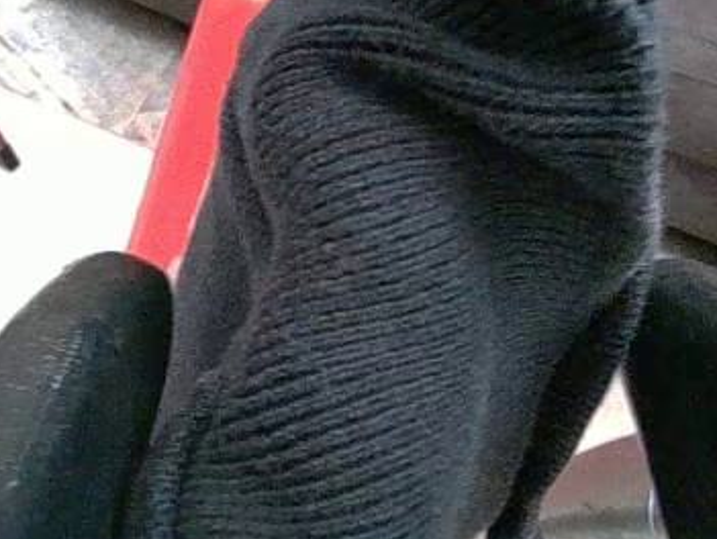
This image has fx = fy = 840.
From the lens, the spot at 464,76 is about 67 mm away.
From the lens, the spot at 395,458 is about 69 mm away.
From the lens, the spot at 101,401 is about 71 mm away.
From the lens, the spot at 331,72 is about 70 mm away.
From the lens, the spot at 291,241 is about 71 mm away.
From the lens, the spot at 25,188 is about 983 mm away.
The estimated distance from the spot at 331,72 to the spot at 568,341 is 37 mm.
